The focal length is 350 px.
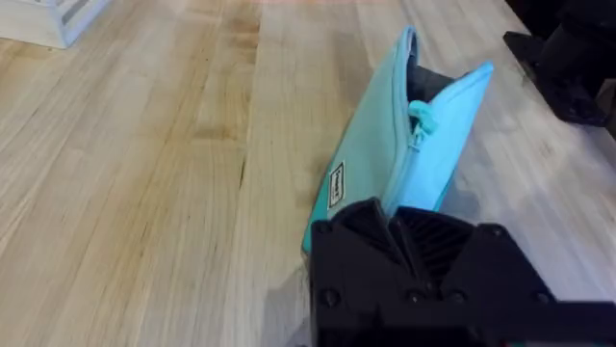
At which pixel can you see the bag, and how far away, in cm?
(379, 165), 21.9 cm

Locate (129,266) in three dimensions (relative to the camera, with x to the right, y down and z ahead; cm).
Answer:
(-11.4, 5.8, 22.8)

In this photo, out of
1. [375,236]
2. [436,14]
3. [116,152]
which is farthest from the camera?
[436,14]

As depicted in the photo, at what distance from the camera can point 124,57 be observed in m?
0.352

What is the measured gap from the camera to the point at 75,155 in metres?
0.271

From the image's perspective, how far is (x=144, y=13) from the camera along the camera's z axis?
0.405 m

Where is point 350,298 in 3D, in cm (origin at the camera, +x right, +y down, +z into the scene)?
(1.4, 3.7, 10.6)

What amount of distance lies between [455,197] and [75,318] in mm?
304

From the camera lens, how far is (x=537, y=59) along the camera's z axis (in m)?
0.511

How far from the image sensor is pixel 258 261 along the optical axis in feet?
0.809

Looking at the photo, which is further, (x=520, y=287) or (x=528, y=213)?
(x=528, y=213)

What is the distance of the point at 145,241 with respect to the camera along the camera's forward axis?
0.240 m

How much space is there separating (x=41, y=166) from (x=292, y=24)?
0.326m

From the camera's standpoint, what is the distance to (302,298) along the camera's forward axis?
0.237m

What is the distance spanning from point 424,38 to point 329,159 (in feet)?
0.995

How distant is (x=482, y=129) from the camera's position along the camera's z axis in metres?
0.396

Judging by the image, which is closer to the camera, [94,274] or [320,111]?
[94,274]

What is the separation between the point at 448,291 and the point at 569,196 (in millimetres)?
336
